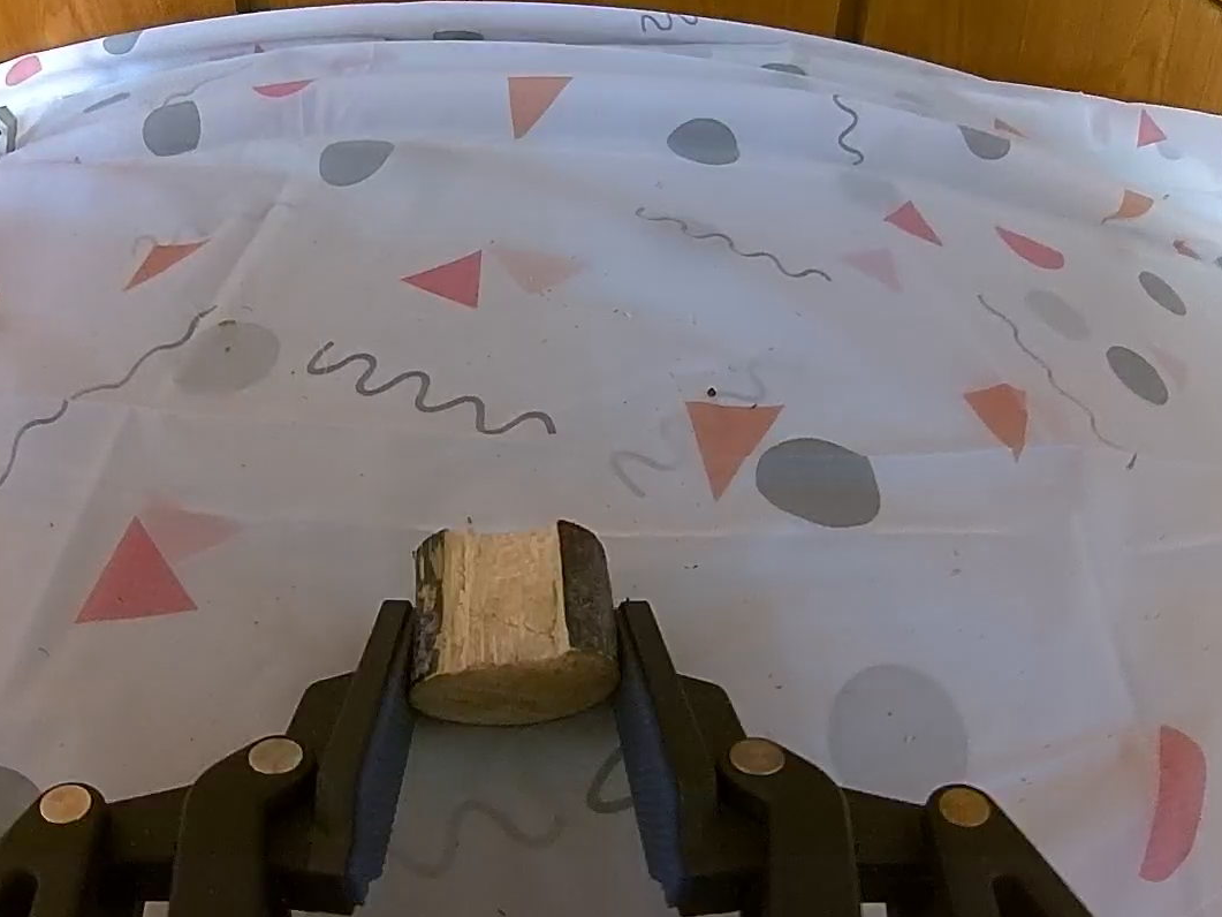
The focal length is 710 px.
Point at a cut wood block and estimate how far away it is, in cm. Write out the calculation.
Pixel: (513, 614)
Edge pixels: (416, 630), (613, 619)
Size in the image = √((613 - 416)² + (630 - 619)²) = 197 px
Actual size ≈ 3.0 cm
Distance = focal length · actual size / size in the image = 710 · 3.0 / 197 = 10.8 cm
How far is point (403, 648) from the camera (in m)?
0.10
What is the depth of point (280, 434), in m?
0.16
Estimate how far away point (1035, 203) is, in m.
0.26
